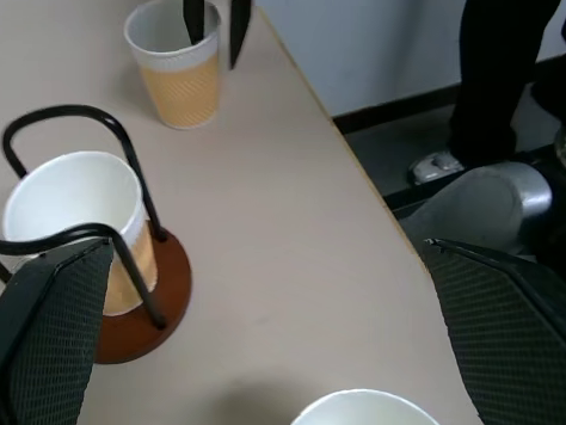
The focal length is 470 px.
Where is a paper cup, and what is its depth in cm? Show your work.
Location: (178, 69)
Edge pixels: (138, 63), (218, 61)
Size in the image = √((218 − 138)² + (63 − 61)²) = 80 px
Actual size ≈ 6.2 cm
Depth = focal length × actual size / size in the image = 470 × 6.2 / 80 = 36.4 cm
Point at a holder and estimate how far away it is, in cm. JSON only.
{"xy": [134, 334], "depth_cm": 28.9}
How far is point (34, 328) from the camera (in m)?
0.066
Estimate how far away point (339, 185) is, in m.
0.368
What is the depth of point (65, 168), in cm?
25.6
